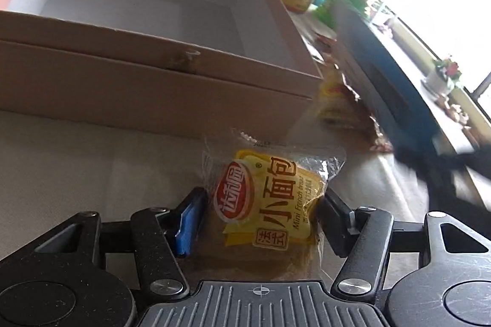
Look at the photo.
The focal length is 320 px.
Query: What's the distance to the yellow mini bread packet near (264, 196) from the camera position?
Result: approx. 122 millimeters
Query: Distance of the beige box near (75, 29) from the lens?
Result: approx. 126 millimeters
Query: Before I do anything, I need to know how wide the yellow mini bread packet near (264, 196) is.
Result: approx. 41 millimeters
